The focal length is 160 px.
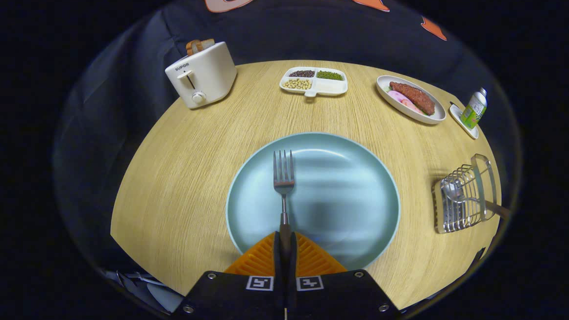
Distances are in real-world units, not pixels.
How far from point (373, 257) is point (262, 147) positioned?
7.82 inches

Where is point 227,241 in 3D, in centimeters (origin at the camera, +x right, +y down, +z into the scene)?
(-7.2, 11.6, 16.6)

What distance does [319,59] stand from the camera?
1.753 feet

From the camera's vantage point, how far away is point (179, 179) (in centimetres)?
23.1

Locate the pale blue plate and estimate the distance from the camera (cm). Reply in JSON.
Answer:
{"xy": [350, 202], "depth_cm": 17.4}

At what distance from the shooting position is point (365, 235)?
14.5cm

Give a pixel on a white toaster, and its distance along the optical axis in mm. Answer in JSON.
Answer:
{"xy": [203, 74], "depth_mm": 272}

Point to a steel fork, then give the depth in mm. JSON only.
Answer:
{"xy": [284, 182], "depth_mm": 189}

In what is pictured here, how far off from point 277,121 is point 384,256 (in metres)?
0.29

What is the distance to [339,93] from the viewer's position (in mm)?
291

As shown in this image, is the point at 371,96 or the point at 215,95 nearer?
the point at 371,96

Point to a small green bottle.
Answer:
(474,109)

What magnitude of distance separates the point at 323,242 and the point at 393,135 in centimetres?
23.1

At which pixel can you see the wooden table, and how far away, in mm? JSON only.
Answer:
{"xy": [188, 182], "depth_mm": 225}

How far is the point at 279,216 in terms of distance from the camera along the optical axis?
175 mm

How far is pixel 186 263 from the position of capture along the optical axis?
0.15 m

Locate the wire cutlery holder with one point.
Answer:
(465,194)

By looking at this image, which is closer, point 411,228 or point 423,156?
point 411,228

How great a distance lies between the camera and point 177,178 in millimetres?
233

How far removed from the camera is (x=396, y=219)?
133 millimetres

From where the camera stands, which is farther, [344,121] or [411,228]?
[344,121]

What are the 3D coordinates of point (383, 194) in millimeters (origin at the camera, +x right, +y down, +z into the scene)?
(122, 47, 165)

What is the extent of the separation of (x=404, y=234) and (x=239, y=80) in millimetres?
567
